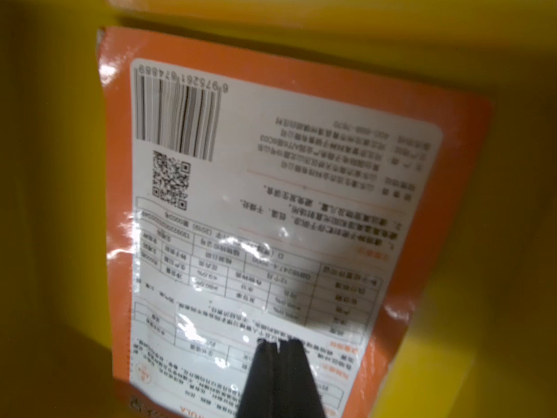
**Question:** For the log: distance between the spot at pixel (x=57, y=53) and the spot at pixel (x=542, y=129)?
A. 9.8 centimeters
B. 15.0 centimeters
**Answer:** B. 15.0 centimeters

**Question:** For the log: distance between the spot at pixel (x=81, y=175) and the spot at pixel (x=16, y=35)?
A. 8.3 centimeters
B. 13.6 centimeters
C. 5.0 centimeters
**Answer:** C. 5.0 centimeters

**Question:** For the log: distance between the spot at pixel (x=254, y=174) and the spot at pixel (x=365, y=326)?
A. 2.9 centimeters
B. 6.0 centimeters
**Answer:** B. 6.0 centimeters

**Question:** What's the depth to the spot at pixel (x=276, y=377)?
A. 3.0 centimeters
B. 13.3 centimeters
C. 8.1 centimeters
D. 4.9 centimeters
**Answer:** C. 8.1 centimeters

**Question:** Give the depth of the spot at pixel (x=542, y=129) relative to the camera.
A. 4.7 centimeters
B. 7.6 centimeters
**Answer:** B. 7.6 centimeters

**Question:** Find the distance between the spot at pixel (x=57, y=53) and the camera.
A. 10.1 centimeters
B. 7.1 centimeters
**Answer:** A. 10.1 centimeters

